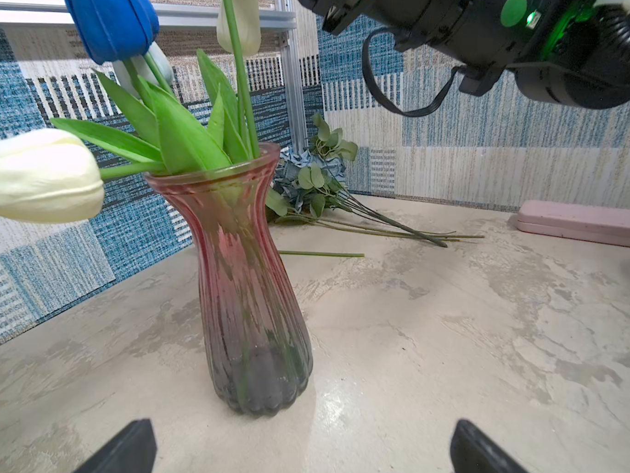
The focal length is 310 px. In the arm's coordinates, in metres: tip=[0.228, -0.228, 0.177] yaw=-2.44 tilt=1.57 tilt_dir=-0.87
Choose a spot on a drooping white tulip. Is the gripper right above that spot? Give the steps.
Drooping white tulip: at (37, 178)
Spot straight below the gripper: below the picture
Gap right in the picture ≈ -0.090 m
Gap up in the picture ≈ 0.062 m
Picture right, in the arm's axes = (cos(yaw), sin(yaw)) = (cos(-2.44), sin(-2.44)) = (-0.764, -0.645)
Picture up, in the arm's axes = (-sin(yaw), cos(yaw)) = (0.645, -0.764)
Move = gap right × picture right + gap up × picture up = -0.090 × (-0.764, -0.645) + 0.062 × (0.645, -0.764) = (0.109, 0.011) m
Target = tip + move = (0.228, -0.228) + (0.109, 0.011) = (0.337, -0.217) m
Distance to move = √(0.109² + 0.011²) = 0.110 m
Lined up (within 0.02 m)? 0.110 ≥ 0.02, so no
